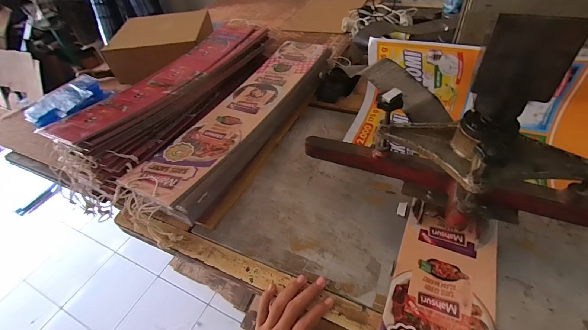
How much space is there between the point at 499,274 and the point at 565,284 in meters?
0.076

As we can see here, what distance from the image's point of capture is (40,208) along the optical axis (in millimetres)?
1906

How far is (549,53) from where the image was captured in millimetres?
269

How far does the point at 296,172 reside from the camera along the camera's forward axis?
1.882ft

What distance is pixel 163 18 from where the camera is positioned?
1048 mm

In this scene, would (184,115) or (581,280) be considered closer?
(581,280)

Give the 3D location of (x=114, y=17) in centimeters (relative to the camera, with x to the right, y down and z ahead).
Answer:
(-119.8, -98.2, 198.5)

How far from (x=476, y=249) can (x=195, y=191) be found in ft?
1.407

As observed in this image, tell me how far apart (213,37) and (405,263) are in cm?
72.7

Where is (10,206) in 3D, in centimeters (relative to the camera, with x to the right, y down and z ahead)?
(-185.2, 26.9, 194.9)

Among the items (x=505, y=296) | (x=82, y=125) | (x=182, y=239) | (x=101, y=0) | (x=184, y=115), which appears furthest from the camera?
(x=101, y=0)

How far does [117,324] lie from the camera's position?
132.8cm

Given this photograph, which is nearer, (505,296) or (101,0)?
(505,296)

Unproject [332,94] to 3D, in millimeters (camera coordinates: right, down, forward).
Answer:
(94, -170, 724)

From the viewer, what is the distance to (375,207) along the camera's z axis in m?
0.502

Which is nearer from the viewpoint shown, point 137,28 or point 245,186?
point 245,186

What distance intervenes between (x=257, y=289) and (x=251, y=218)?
0.115m

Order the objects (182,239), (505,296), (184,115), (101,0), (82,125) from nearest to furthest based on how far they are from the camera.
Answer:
(505,296), (182,239), (82,125), (184,115), (101,0)

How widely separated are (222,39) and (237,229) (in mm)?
550

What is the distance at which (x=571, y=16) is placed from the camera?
0.784 feet

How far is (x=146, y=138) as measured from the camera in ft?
1.894

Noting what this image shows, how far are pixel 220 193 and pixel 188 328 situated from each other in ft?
3.371

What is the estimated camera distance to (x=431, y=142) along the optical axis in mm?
397
